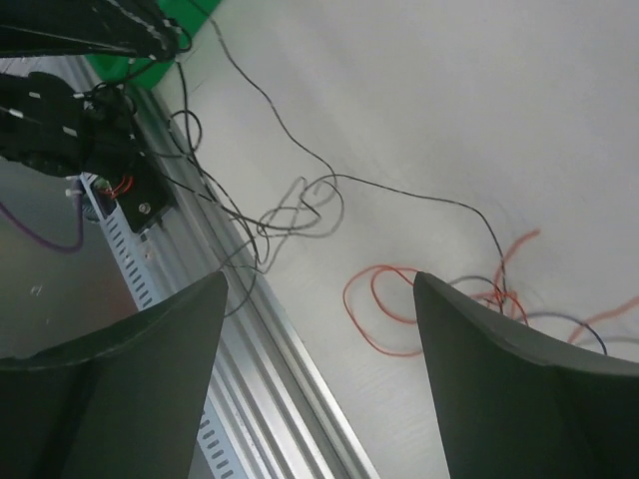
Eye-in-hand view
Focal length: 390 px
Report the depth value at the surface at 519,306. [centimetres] 30.7 centimetres.
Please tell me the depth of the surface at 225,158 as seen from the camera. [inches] 17.0 inches.
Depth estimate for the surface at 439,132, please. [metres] 0.342 metres.
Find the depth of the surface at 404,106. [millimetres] 356 millimetres.
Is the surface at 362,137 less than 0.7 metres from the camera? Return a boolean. True
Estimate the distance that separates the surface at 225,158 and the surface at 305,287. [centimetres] 17.3 centimetres.
